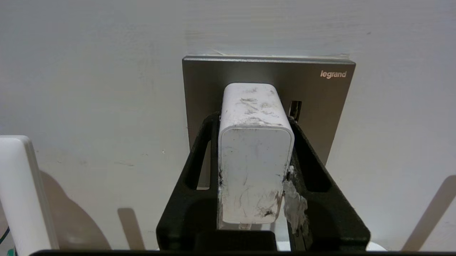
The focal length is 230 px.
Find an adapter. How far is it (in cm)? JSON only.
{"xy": [254, 153], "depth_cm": 9.6}
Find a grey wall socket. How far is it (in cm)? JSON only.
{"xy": [320, 96], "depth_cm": 12.9}
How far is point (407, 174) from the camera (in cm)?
16.9
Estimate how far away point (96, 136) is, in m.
0.154
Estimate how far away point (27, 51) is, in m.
0.128
